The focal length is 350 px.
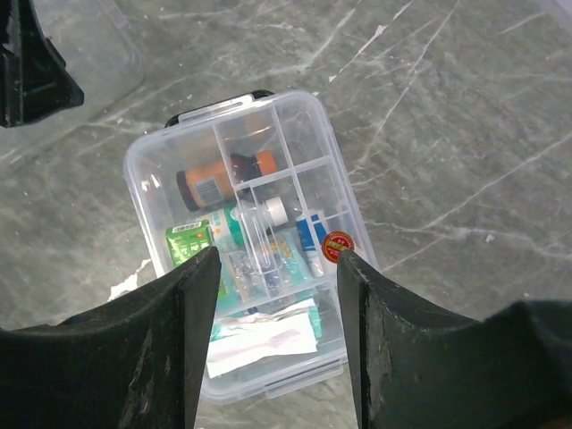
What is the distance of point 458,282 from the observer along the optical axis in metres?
0.396

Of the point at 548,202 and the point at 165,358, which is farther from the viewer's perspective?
the point at 548,202

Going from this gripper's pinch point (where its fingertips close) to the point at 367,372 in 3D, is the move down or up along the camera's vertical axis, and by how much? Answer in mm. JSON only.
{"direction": "down", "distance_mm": 25}

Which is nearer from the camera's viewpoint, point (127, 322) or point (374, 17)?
point (127, 322)

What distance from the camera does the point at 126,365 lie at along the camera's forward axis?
0.068m

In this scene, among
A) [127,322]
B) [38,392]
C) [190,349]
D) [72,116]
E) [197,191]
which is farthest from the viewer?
[72,116]

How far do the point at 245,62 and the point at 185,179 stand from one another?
0.581ft

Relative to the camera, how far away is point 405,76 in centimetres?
41.0

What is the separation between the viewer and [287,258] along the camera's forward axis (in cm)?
35.5

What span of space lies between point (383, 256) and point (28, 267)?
0.393m

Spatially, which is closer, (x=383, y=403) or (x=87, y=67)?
(x=383, y=403)

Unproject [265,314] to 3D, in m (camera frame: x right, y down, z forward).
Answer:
(-0.021, 0.079, 0.271)

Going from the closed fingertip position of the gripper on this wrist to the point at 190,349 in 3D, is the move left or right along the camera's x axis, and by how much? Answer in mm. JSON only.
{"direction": "left", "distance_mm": 28}

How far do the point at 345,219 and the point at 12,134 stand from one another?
15.10 inches

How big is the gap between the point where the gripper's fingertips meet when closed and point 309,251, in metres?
0.217

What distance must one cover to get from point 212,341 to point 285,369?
5.9cm

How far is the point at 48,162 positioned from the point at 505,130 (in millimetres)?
526

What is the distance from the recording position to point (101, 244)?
385 mm

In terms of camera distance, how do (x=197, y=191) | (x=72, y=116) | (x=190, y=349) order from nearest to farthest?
(x=190, y=349) < (x=197, y=191) < (x=72, y=116)

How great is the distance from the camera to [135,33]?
1.319 ft

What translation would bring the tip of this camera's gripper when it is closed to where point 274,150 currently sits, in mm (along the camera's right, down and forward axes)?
(-12, -68, 145)

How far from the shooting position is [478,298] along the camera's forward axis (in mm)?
396

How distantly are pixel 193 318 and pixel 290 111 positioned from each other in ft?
0.663

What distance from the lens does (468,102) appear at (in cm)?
41.1

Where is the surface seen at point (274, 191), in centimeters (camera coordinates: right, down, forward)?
(-1.9, -2.2, 37.5)

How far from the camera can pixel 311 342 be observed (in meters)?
0.267

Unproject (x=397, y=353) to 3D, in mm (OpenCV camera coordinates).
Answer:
(19, 26, 65)
